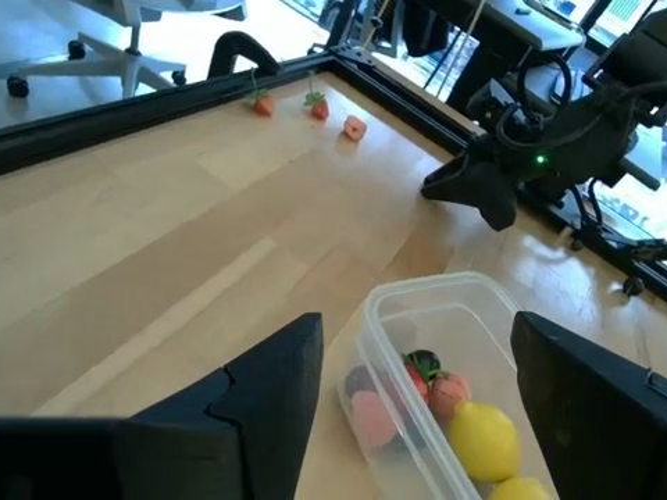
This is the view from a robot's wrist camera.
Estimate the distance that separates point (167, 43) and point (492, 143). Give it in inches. 82.3
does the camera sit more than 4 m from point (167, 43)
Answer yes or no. No
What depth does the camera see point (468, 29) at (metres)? 0.920
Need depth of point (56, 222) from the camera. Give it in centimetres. 31.2
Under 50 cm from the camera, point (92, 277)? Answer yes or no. Yes
